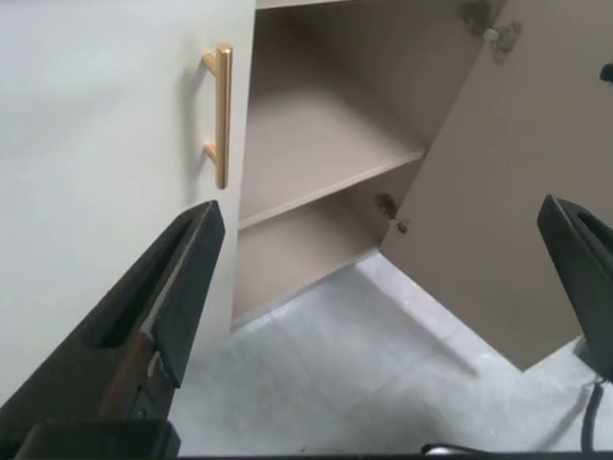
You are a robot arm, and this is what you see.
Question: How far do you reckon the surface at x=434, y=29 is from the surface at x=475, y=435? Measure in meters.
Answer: 0.759 m

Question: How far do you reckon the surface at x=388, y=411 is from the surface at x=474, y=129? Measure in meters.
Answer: 0.557 m

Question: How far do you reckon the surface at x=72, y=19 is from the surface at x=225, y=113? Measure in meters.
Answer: 0.123 m

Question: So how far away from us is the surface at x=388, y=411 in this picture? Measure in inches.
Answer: 33.2 in

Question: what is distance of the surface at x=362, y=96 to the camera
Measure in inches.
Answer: 30.5 in

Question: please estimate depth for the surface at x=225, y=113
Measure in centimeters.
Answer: 34.9 cm

